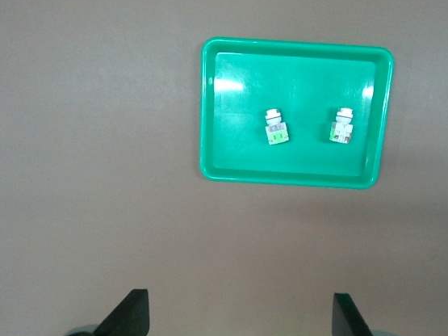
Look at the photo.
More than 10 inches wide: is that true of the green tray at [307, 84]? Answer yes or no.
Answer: Yes.
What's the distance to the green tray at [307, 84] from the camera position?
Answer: 22.6 inches.
